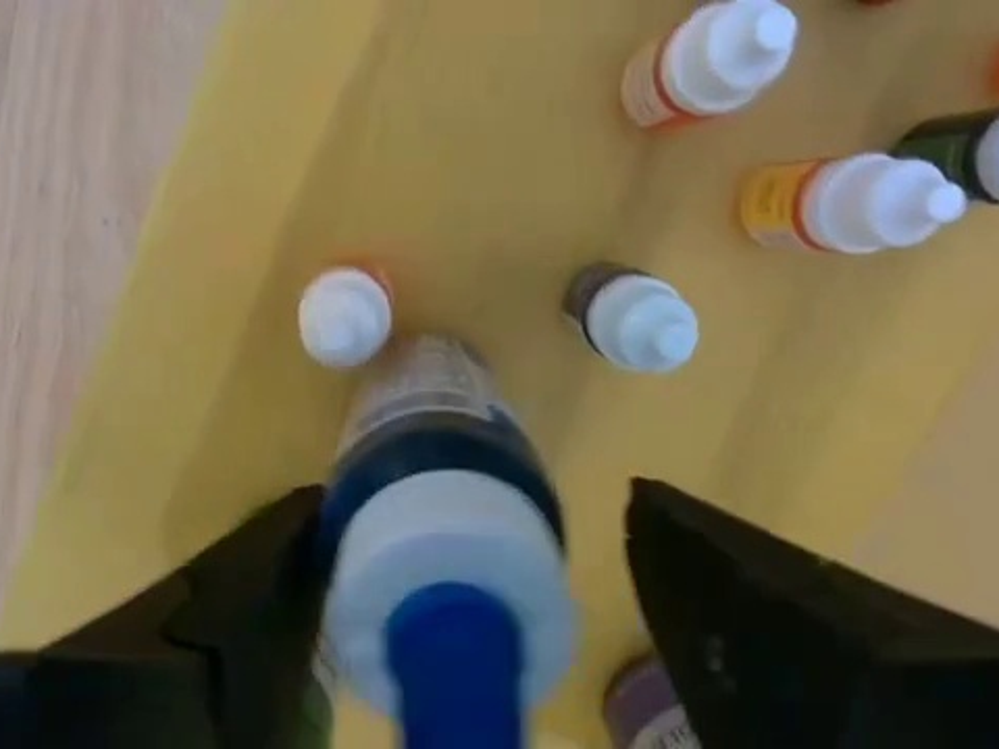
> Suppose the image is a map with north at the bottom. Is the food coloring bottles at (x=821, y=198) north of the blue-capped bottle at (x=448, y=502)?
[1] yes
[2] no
2
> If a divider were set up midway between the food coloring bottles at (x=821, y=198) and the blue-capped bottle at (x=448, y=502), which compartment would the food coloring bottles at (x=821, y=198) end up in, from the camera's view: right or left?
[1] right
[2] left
1
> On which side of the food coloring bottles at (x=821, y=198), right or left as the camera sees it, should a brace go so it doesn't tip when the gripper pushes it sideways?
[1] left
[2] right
2
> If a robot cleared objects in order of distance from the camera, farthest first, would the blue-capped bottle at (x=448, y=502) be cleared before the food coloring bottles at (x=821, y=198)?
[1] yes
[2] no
2
